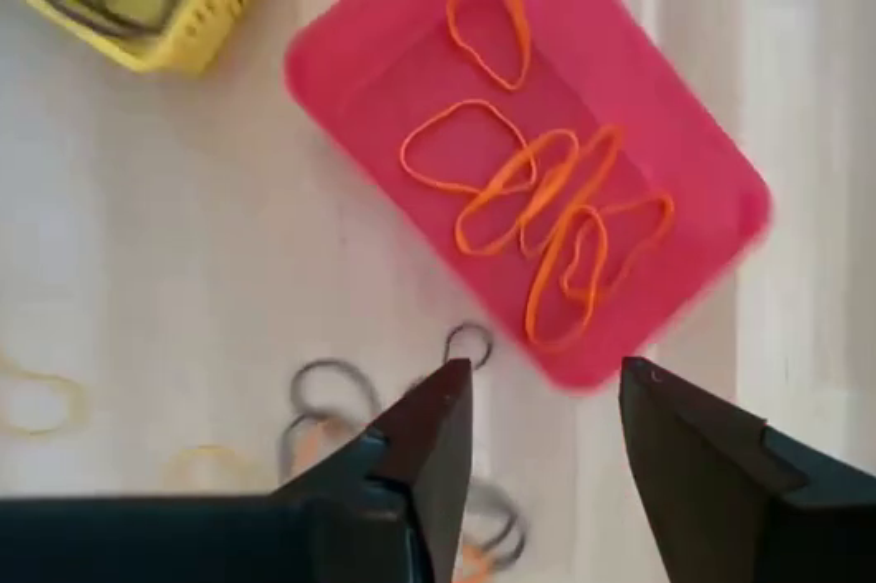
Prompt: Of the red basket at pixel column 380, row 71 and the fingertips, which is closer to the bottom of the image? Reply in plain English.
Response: The fingertips are nearer the bottom of the image than the red basket at pixel column 380, row 71.

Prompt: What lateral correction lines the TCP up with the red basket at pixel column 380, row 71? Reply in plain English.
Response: In the left-right direction, the red basket at pixel column 380, row 71 is displaced from the claw by 6.5 cm to the left.

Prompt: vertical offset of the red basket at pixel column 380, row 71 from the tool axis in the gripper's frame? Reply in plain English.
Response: Relative to where the jaws point in the wrist view, the red basket at pixel column 380, row 71 is 6.8 cm up.

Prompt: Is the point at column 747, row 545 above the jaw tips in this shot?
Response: No.

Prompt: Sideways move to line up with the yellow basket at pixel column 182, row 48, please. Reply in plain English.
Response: Measured left/right from the fingertips, the yellow basket at pixel column 182, row 48 sits 13.5 cm to the left.

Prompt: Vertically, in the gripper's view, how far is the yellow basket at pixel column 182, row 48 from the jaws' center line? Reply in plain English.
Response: In the tool frame, the up-or-down offset from the tool line to the yellow basket at pixel column 182, row 48 is 7.5 cm up.

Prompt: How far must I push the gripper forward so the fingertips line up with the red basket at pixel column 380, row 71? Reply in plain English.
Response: Along where the gripper points, the separation between its tips and the red basket at pixel column 380, row 71 is 19.6 cm.

